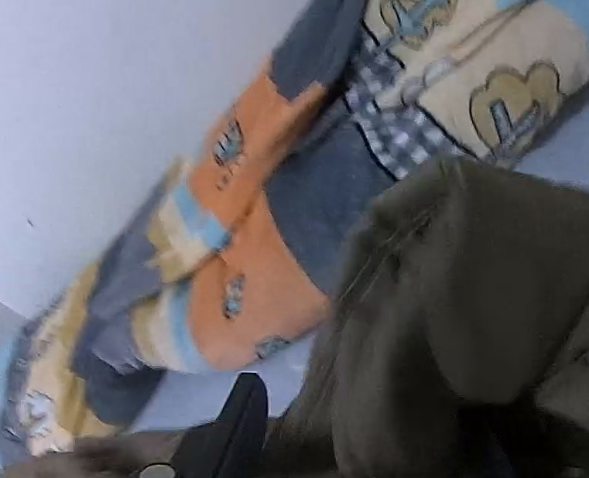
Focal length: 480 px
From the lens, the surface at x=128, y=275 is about 0.599 m away.
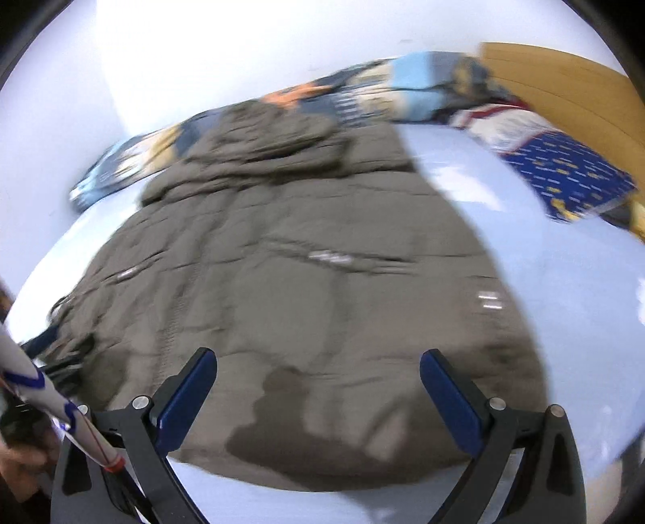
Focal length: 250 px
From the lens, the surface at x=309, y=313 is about 0.170 m away.
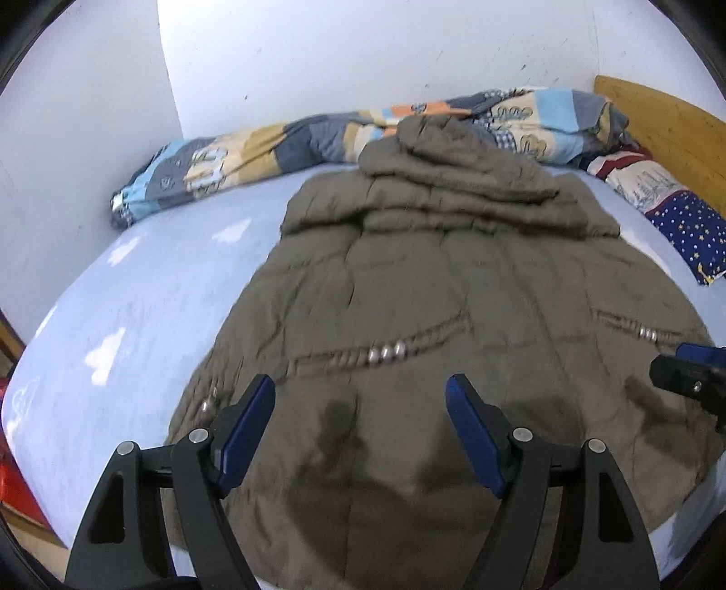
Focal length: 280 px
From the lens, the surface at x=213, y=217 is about 0.518 m away.
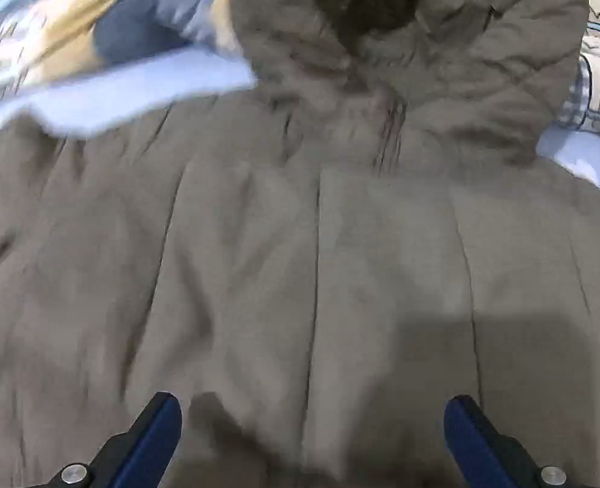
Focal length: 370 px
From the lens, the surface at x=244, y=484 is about 0.116 m away.
